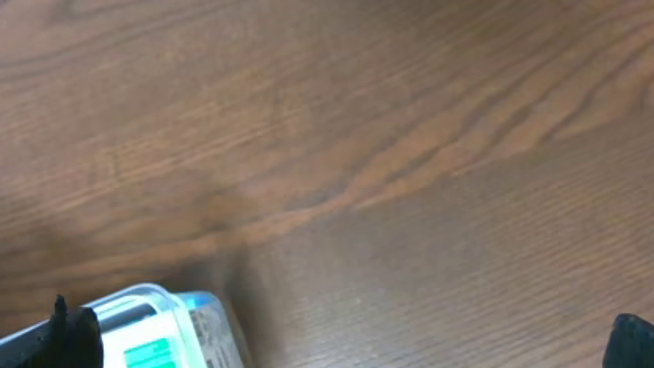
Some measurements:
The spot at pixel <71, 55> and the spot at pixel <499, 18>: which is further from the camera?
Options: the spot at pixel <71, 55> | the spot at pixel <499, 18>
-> the spot at pixel <71, 55>
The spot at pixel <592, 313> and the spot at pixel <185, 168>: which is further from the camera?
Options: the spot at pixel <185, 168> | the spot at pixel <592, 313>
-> the spot at pixel <185, 168>
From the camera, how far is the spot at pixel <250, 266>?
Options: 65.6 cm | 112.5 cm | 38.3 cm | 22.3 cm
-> 38.3 cm
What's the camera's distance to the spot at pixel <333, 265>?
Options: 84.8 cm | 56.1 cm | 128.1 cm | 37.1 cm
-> 37.1 cm
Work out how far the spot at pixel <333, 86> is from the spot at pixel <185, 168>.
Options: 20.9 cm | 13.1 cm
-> 13.1 cm
